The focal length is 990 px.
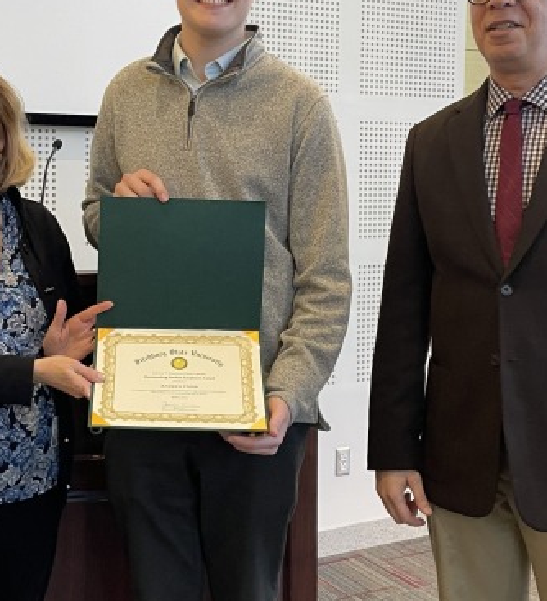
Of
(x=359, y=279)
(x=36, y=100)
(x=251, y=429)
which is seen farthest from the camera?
(x=359, y=279)

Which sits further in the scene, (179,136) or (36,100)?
(36,100)

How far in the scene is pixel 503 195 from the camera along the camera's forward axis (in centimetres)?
173

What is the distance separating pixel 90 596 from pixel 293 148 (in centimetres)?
113

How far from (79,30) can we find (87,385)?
2.43 meters

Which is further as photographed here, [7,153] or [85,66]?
[85,66]

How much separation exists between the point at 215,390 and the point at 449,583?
1.87 ft

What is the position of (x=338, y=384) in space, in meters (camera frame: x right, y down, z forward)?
(0.29, 0.37, 4.42)

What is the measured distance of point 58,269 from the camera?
181cm

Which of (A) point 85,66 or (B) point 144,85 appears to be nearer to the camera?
(B) point 144,85

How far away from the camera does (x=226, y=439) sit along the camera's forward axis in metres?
1.77

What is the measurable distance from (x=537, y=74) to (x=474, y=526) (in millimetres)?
797

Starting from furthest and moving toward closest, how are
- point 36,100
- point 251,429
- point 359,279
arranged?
point 359,279 → point 36,100 → point 251,429

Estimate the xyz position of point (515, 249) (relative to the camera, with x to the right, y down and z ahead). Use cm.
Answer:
(40, -8, 167)

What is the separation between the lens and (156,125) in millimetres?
1915

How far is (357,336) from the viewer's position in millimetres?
4460

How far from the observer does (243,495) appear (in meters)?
1.85

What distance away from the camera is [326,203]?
6.19 ft

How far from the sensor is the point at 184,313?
71.3 inches

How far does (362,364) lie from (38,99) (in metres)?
1.81

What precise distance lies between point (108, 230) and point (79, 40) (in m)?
2.18

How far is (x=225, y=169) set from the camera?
6.15ft

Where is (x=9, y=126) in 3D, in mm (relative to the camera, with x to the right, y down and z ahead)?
(-476, -311, 1791)
